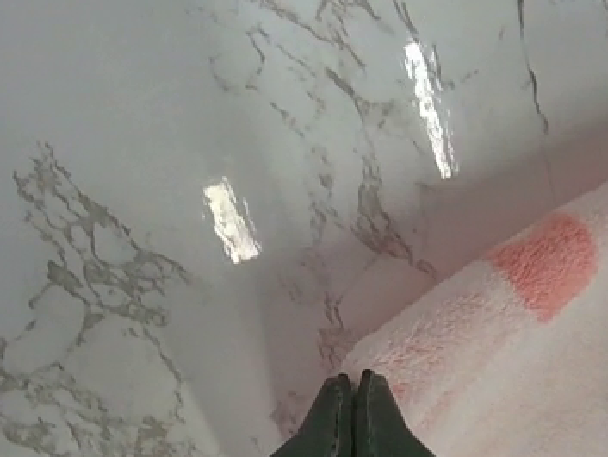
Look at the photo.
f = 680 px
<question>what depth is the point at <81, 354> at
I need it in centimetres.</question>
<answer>17.6 centimetres</answer>
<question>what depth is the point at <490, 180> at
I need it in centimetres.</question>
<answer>22.4 centimetres</answer>
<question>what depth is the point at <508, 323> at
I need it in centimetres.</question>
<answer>17.2 centimetres</answer>
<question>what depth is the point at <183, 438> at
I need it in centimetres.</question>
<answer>19.0 centimetres</answer>
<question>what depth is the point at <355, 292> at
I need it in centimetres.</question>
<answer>20.8 centimetres</answer>
